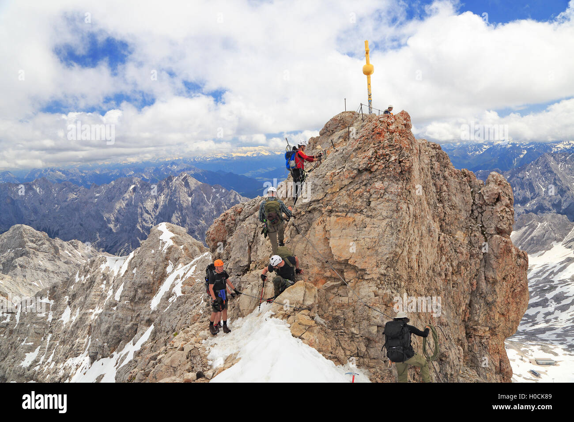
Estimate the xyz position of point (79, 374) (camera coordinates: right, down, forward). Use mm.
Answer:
(-37901, 29926, 50250)

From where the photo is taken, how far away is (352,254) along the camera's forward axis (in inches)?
567

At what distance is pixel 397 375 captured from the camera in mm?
11789

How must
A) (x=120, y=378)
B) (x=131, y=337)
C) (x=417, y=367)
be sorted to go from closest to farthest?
(x=417, y=367) → (x=120, y=378) → (x=131, y=337)

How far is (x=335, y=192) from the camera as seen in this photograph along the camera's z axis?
52.6 feet

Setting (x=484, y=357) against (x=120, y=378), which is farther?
(x=120, y=378)

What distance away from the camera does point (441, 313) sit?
704 inches

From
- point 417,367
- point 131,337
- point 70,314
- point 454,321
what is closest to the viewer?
point 417,367

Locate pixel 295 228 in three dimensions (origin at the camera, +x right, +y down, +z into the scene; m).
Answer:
(0.49, 1.08, 16.69)

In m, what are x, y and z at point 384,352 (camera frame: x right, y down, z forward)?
(4.41, 6.41, 12.43)

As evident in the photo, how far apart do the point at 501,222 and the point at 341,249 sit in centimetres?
1587

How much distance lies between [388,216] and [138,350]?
122 ft

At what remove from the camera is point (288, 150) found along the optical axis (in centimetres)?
1997

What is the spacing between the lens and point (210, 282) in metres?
14.1

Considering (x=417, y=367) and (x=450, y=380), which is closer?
(x=417, y=367)

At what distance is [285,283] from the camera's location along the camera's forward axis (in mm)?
14539

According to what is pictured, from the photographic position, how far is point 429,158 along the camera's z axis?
22.5 meters

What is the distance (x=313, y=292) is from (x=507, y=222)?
18407 millimetres

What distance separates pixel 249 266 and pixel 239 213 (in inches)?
239

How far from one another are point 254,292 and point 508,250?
19825mm

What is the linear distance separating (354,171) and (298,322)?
342 inches

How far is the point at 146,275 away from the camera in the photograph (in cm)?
5859

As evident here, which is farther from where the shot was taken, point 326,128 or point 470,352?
point 326,128
